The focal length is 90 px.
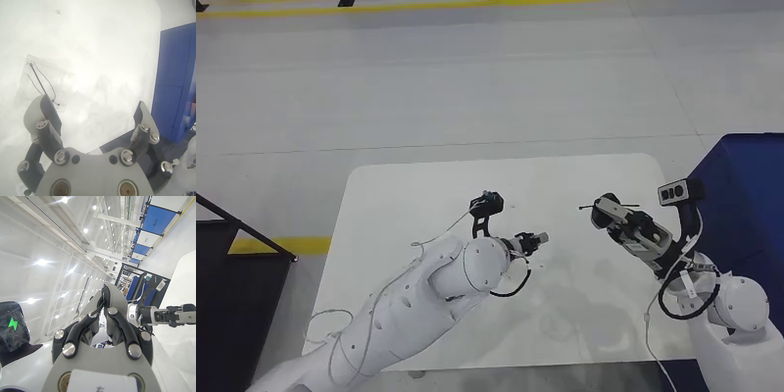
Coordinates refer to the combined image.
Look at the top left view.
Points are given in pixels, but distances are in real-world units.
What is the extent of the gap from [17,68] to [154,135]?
251 mm

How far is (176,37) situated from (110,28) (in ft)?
1.31

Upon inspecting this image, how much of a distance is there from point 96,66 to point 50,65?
0.13 metres

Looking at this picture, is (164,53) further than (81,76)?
Yes

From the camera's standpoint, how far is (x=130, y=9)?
29.3cm

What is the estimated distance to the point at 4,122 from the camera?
6.75 inches

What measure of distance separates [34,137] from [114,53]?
0.31 m

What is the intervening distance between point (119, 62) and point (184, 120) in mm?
557

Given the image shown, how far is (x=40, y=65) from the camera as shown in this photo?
0.19m

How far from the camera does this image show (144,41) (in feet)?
1.20

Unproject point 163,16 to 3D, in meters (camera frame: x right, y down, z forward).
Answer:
(0.331, -0.409, 0.410)

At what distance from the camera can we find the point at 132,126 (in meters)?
0.45

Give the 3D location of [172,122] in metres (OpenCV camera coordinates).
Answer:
(0.418, 0.137, 0.490)

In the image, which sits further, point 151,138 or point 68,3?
point 68,3

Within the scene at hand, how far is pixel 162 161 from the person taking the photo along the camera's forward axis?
0.218 ft

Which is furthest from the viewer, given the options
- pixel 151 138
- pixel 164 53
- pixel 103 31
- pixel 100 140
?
pixel 164 53

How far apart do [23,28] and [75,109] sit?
216mm

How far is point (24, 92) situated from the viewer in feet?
0.60

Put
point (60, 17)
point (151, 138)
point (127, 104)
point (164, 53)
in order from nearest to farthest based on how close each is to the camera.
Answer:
1. point (151, 138)
2. point (60, 17)
3. point (127, 104)
4. point (164, 53)

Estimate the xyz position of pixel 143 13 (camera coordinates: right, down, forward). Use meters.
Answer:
(0.178, -0.335, 0.328)

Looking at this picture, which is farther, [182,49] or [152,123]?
[182,49]

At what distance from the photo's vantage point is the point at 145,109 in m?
0.11

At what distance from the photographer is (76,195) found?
4.4 cm
